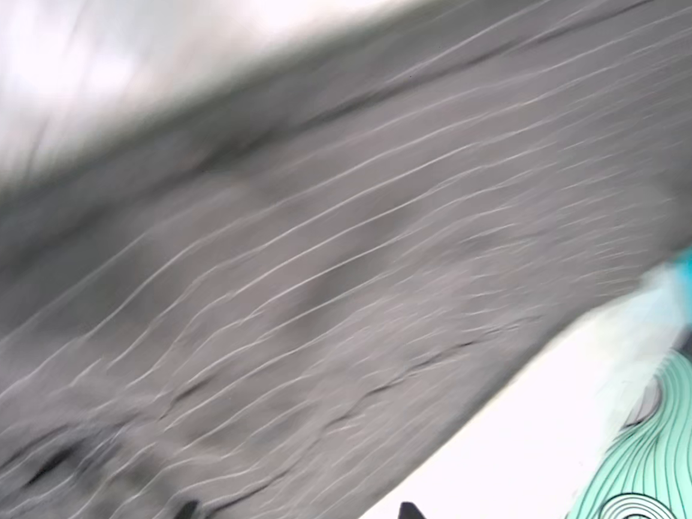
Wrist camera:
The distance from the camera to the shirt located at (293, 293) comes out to 0.172 m.
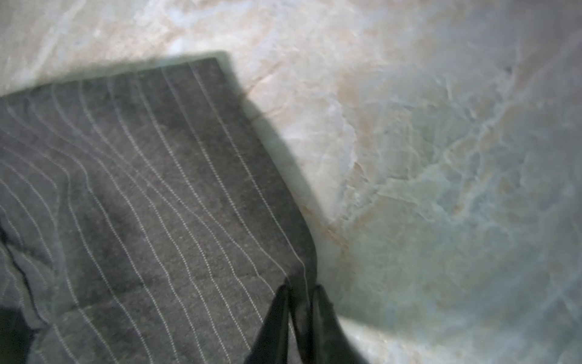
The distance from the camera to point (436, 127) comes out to 0.089 m.
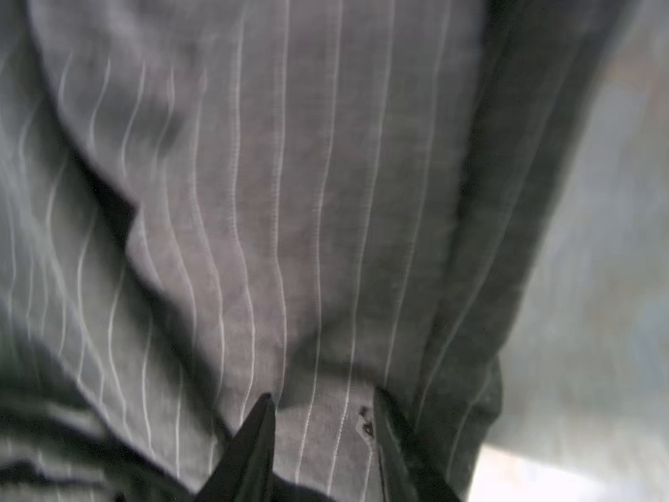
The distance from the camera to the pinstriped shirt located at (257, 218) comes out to 0.082 m.
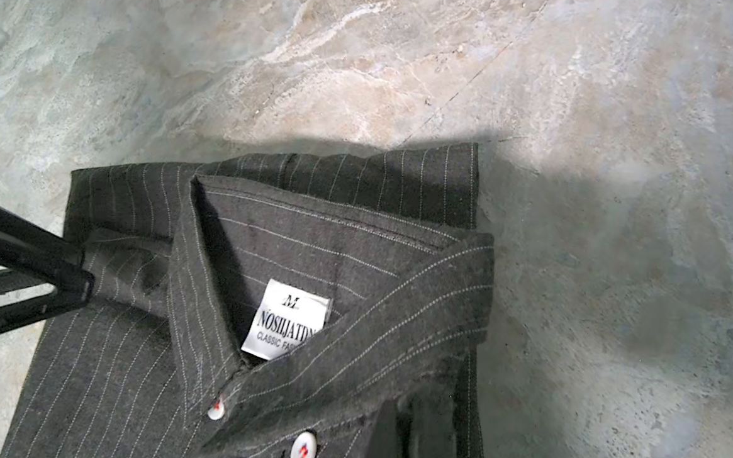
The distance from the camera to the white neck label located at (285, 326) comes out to 0.206 m.
